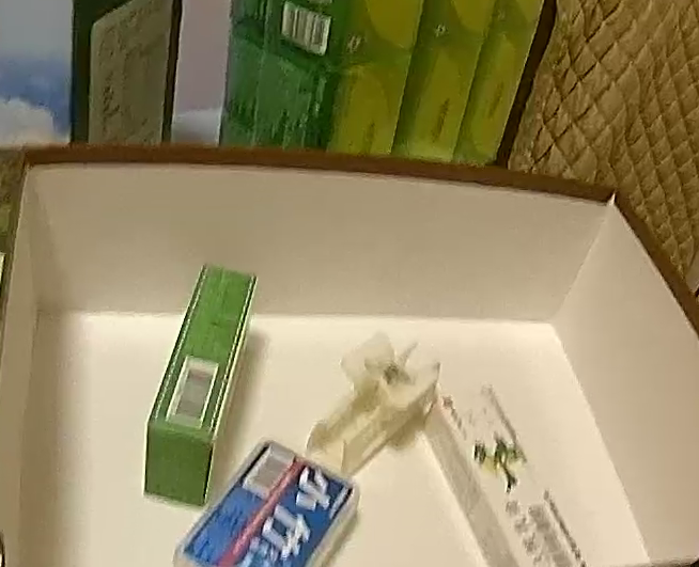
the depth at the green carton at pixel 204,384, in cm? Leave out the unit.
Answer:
35.6
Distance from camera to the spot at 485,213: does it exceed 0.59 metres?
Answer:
No
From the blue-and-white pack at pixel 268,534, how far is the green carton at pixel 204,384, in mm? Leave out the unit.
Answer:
73
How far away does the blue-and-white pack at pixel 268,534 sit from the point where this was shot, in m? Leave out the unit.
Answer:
0.335
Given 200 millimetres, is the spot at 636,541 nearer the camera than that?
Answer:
No
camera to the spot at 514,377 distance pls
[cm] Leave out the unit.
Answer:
49.5
